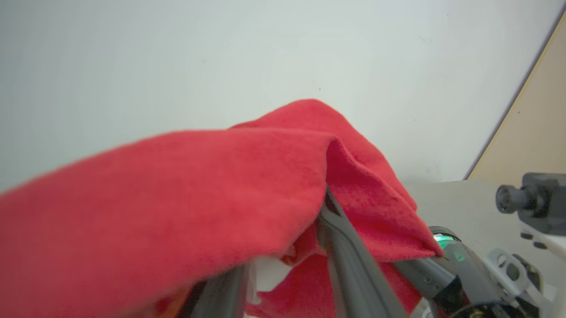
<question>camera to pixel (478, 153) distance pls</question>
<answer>1412 millimeters from the camera.</answer>
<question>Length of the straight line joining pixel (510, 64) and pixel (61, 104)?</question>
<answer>It's about 1903 millimeters.</answer>
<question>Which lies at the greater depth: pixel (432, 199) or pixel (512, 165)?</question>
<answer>Pixel (512, 165), by depth.</answer>
